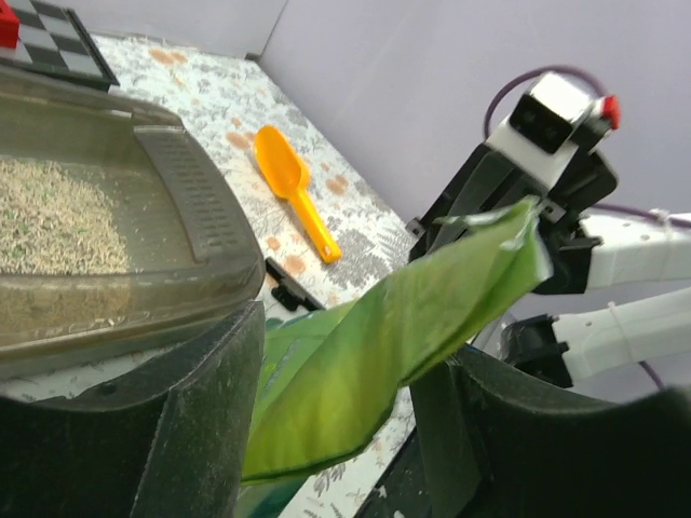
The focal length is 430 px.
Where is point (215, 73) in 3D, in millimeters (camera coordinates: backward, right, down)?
(-760, -220, -341)

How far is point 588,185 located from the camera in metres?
0.32

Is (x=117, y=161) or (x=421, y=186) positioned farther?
(x=421, y=186)

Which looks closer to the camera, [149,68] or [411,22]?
[149,68]

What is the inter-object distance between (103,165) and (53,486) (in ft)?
1.57

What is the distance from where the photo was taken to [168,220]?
461 mm

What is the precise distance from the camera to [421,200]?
833mm

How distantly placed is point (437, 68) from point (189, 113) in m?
0.44

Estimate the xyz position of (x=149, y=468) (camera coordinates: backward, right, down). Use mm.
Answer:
(-63, -28, 31)

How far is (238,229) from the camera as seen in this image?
1.309 ft

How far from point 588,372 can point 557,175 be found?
0.29 metres

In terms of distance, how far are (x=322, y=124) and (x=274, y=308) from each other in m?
0.55

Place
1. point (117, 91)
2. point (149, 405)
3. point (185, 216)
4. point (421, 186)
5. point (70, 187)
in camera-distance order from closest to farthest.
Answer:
point (149, 405)
point (185, 216)
point (70, 187)
point (117, 91)
point (421, 186)

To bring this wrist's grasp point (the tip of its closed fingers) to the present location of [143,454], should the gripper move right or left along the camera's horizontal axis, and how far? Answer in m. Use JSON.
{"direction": "left", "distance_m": 0.027}

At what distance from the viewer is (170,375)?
0.09 metres

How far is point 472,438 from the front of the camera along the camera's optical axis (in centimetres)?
7.4

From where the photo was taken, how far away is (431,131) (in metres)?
0.79

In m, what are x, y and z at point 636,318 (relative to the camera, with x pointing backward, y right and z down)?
(-0.451, 0.323, 0.060)

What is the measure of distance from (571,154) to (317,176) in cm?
49.5

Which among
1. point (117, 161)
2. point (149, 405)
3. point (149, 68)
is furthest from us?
point (149, 68)

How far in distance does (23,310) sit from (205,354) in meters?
0.20

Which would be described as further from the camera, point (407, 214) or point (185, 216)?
point (407, 214)

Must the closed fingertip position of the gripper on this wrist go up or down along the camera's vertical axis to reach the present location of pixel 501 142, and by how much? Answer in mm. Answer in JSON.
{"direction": "up", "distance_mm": 103}

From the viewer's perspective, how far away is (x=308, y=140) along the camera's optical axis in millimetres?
803

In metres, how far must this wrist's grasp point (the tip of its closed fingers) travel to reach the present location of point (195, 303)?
0.20

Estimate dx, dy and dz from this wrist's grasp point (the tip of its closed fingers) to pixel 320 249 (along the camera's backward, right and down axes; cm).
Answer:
(-43.1, -2.2, -3.6)

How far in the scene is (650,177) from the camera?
632mm
